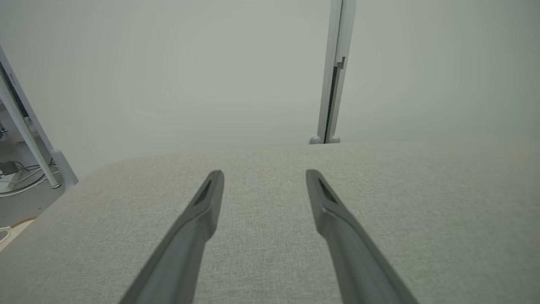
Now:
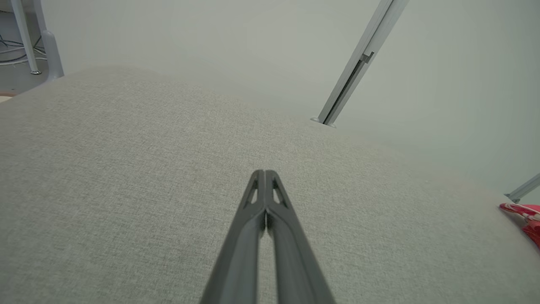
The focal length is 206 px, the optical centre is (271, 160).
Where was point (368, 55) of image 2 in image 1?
[340, 62]
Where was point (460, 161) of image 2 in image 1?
[483, 122]
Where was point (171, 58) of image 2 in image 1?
[164, 134]
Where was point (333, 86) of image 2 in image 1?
[319, 101]
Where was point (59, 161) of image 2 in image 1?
[62, 291]
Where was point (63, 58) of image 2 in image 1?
[74, 167]
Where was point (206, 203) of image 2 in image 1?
[208, 291]
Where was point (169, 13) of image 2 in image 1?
[150, 97]
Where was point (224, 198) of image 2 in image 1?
[227, 277]
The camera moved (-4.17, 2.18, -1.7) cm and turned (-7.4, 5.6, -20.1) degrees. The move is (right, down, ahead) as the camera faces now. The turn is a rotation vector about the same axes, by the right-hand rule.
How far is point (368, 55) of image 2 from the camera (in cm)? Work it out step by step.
Same point in image 1: (340, 62)
Lens distortion: small
Corrected for the turn = (340, 62) rotated by (7.4, -5.6, 20.1) degrees = (357, 60)
Shift in x = 357 − 368 = -11 px
Pixels from centre = 357 − 271 = 86 px
Depth = (focal length × move right − pixels from centre × move ahead) / shift = (206 × (-4.17) − 86 × (-1.7)) / (-11) = (-859.02 − (-146.2)) / (-11) = -712.82 / (-11) = 64.8 cm
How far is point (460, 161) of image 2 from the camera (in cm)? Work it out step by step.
Same point in image 1: (483, 122)
Lens distortion: too large to triangulate
Estimated depth ≈ 85.4 cm
